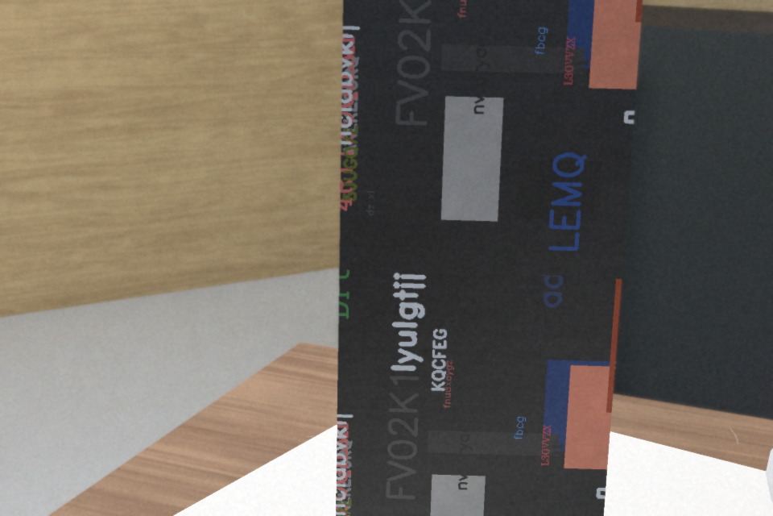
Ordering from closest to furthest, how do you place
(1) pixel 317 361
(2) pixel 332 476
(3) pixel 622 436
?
(2) pixel 332 476 → (3) pixel 622 436 → (1) pixel 317 361

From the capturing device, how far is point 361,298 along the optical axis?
32.3 centimetres

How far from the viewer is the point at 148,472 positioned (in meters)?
0.464

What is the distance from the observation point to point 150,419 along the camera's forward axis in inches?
94.11

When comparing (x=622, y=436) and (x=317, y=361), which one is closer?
(x=622, y=436)

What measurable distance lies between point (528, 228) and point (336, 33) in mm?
2923

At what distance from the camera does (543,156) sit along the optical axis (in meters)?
0.313

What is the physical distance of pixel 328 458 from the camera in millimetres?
479

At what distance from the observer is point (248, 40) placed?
10.072ft

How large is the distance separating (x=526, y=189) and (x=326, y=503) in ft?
0.561

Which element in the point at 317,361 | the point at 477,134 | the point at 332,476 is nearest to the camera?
the point at 477,134

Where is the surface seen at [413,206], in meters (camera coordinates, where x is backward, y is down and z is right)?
(-0.317, -0.012, 0.006)

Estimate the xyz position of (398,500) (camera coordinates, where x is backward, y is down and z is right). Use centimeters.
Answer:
(-33.8, 6.2, 0.3)

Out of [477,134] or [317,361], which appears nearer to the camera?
[477,134]

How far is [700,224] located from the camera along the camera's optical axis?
230.5cm

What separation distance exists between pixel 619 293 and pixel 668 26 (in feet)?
6.686

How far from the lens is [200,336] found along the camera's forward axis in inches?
111.41

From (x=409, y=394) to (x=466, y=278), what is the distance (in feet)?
0.110

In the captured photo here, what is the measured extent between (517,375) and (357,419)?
0.137 feet

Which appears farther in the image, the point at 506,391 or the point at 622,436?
the point at 622,436

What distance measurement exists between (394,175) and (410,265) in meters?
0.023

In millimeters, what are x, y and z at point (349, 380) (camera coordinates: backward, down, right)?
(-329, 31, -9)

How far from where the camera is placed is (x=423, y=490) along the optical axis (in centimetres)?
33.7
